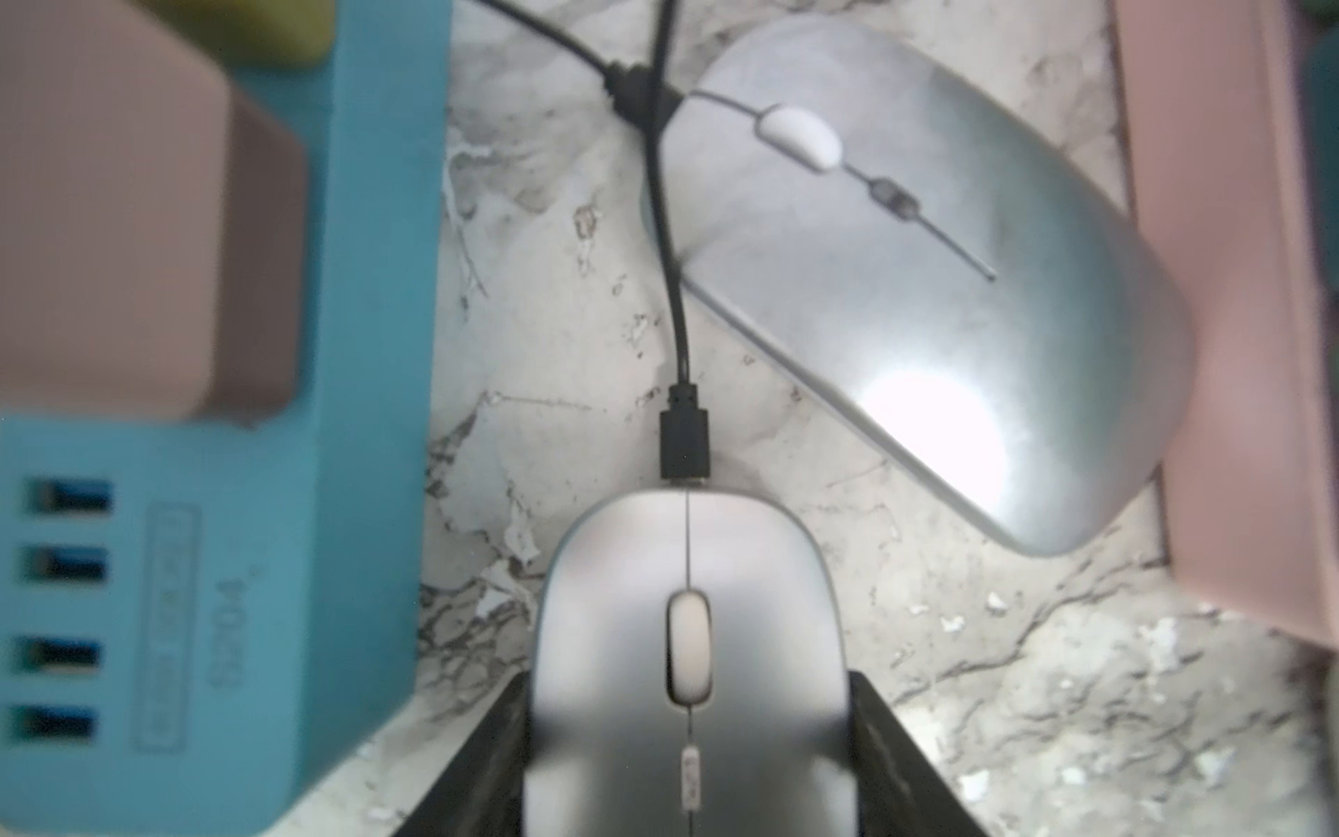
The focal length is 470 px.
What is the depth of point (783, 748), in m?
0.084
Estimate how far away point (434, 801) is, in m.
0.062
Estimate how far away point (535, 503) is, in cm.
9.9
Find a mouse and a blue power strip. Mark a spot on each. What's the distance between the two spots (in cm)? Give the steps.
Mouse: pixel (904, 248), depth ≈ 9.0 cm
Blue power strip: pixel (211, 553), depth ≈ 7.0 cm
Difference across the image ≈ 12.3 cm
Depth difference = 9.0 - 7.0 = 2.0 cm
Straight-line distance = √(difference across the image² + depth difference²) = √(12.3² + 2.0²) = 12.5 cm
